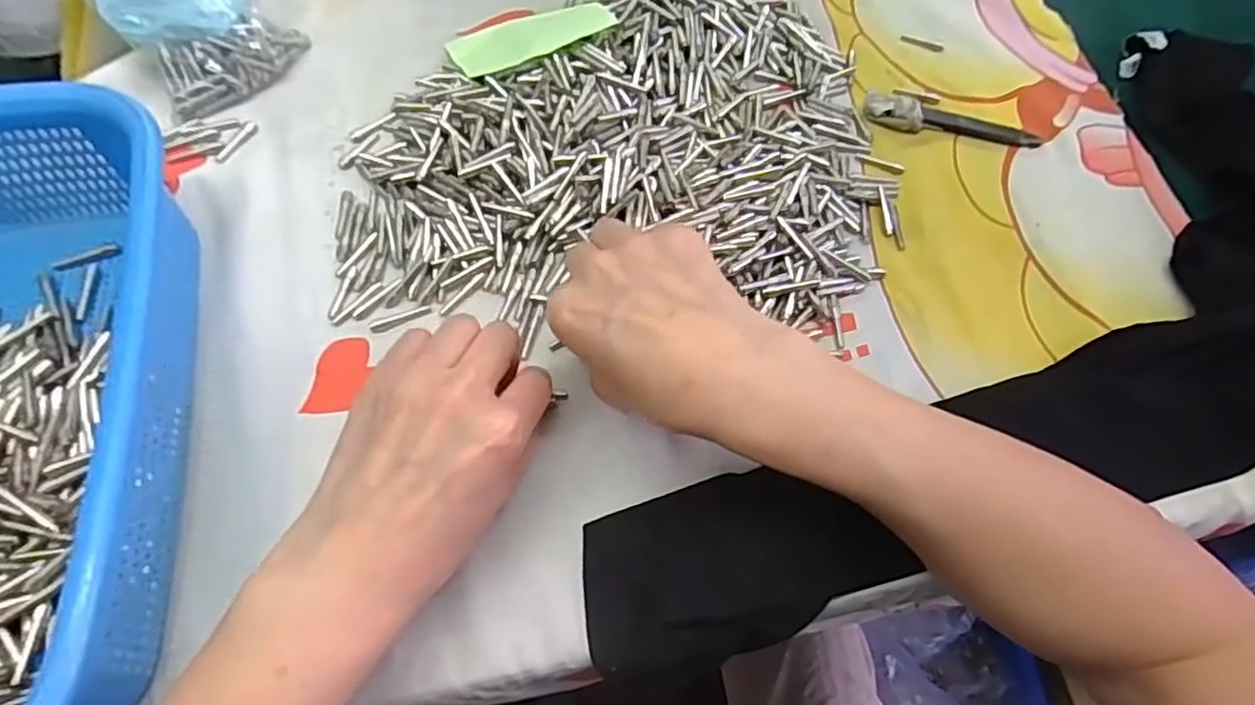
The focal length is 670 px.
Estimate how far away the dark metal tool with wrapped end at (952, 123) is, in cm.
40.0
